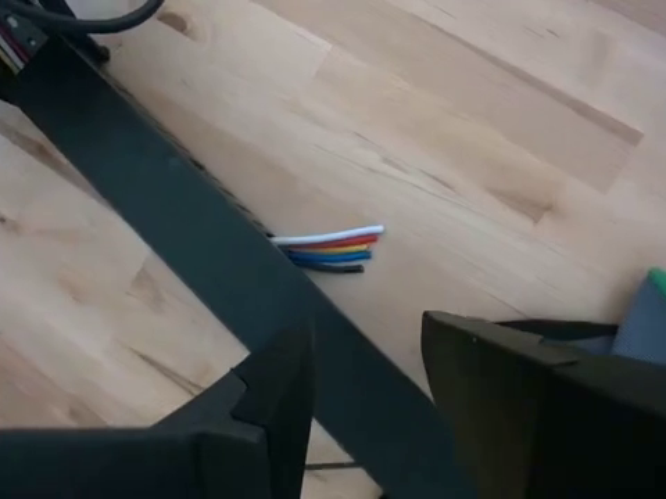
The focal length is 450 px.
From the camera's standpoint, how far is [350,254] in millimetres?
288

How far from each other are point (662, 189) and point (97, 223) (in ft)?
1.189

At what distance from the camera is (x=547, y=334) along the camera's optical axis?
10.10 inches

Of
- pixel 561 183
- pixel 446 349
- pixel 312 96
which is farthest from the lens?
pixel 312 96

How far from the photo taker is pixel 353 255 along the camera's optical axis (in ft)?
0.944

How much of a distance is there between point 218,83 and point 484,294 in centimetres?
22.4

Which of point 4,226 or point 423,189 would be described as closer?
point 423,189

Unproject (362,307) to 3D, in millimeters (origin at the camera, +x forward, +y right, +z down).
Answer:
(285, 19, 36)

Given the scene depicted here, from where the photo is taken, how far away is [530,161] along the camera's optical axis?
0.280 m

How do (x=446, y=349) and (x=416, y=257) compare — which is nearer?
(x=446, y=349)

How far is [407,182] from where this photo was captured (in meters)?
0.288

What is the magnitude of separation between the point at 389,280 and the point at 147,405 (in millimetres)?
180

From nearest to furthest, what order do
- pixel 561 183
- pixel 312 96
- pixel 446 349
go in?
pixel 446 349
pixel 561 183
pixel 312 96

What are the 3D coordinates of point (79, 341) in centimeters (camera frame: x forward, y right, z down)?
(30.4, -17.4, 6.3)

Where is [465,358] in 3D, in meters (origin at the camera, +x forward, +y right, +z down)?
(0.086, 0.025, 0.021)

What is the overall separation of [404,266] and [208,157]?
0.149 m

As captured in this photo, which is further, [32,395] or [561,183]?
[32,395]

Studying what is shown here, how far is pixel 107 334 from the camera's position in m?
0.303

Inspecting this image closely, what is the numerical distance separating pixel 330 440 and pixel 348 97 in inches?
8.61

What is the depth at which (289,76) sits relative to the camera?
302mm

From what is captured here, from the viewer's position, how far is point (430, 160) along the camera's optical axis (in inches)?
11.30

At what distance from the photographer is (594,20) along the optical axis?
28.3cm

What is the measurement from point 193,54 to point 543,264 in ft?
0.883
